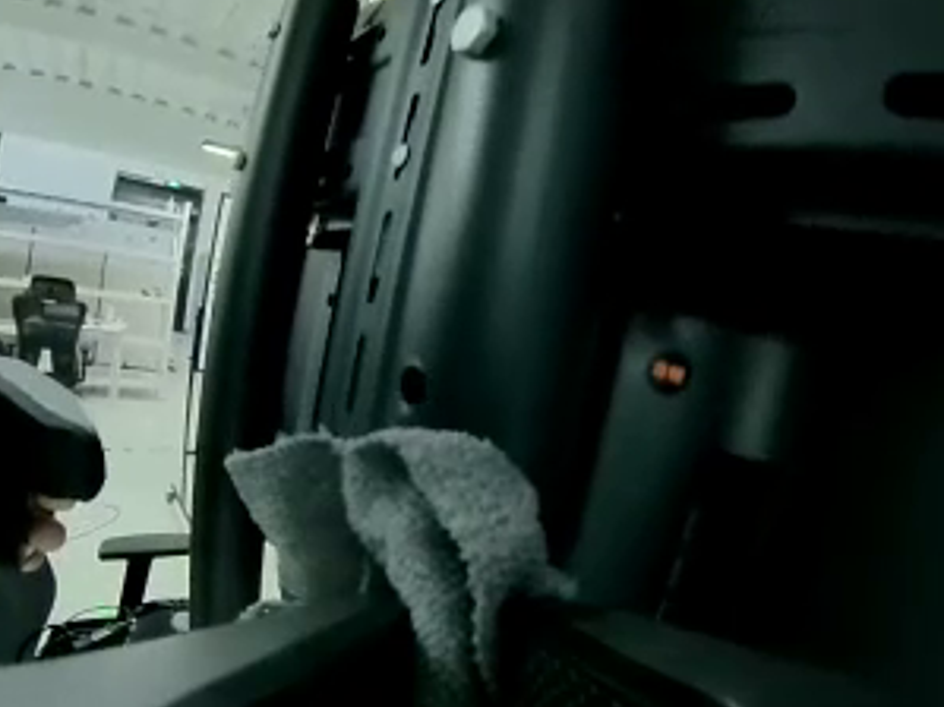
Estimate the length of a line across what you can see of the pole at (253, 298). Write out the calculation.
Actual size ≈ 4.7 cm
Opposite edges: (217, 292), (295, 306)
Size in the image = sqrt((295 - 217)^2 + (306 - 292)^2) = 79 px
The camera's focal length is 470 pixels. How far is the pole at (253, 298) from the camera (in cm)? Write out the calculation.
Distance = focal length * actual size / size in the image = 470 * 4.7 / 79 = 28.0 cm
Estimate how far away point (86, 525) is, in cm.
195.7
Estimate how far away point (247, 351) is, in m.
0.267
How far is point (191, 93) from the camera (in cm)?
367.6
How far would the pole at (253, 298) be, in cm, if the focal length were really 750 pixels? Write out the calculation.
Distance = focal length * actual size / size in the image = 750 * 4.7 / 79 = 44.6 cm
